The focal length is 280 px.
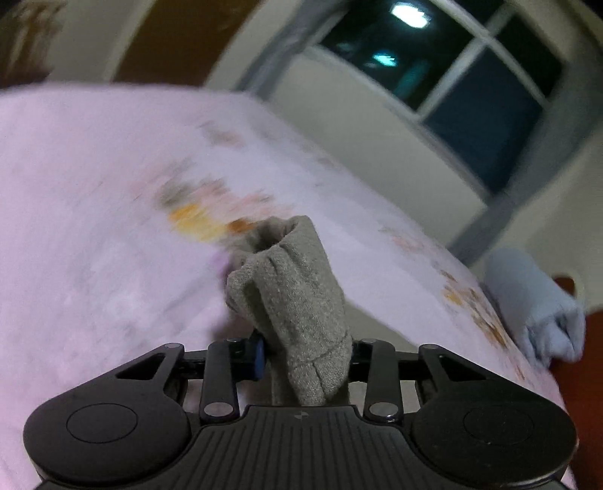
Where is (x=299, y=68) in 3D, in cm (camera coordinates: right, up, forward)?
(-0.3, 112.2, 136.7)

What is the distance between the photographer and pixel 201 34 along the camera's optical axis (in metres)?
1.250

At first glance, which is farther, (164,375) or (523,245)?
(523,245)

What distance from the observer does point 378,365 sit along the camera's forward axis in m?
0.086

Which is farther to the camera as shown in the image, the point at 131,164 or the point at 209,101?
the point at 209,101

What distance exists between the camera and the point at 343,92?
1.406 metres

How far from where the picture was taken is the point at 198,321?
178 mm

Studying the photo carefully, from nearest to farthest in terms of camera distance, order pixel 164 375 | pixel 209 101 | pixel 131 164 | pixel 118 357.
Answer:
pixel 164 375 → pixel 118 357 → pixel 131 164 → pixel 209 101

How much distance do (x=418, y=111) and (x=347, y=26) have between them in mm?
698

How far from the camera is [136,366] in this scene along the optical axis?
0.259ft

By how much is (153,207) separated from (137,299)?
111mm

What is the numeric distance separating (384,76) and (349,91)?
0.861 feet

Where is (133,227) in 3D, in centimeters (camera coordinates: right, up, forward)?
(-13.5, 2.7, 20.0)

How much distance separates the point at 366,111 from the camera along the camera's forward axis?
1439 mm

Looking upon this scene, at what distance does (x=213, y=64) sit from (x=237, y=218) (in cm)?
160.5

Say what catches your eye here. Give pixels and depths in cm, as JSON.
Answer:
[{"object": "bed", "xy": [94, 226], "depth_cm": 17.0}, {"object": "pants", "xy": [298, 302], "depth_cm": 11.0}]

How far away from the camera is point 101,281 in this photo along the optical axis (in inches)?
5.80

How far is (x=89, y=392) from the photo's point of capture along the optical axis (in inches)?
2.12
